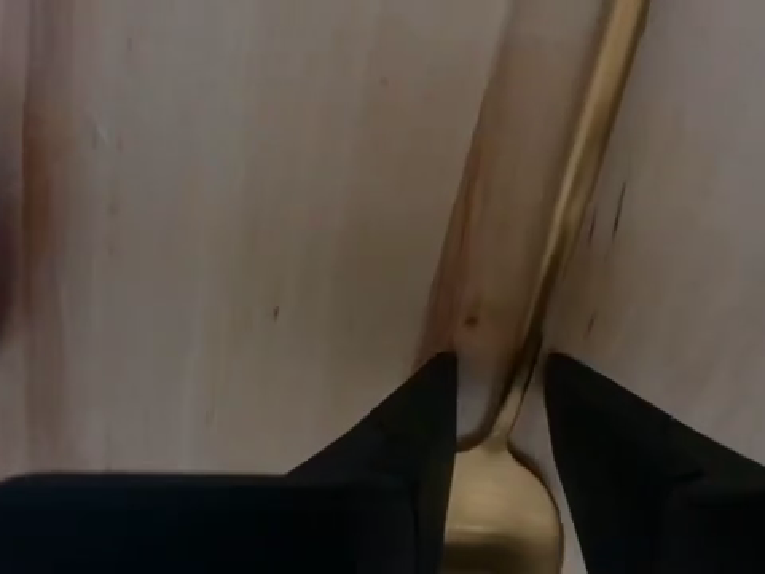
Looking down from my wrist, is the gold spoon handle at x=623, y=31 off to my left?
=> no
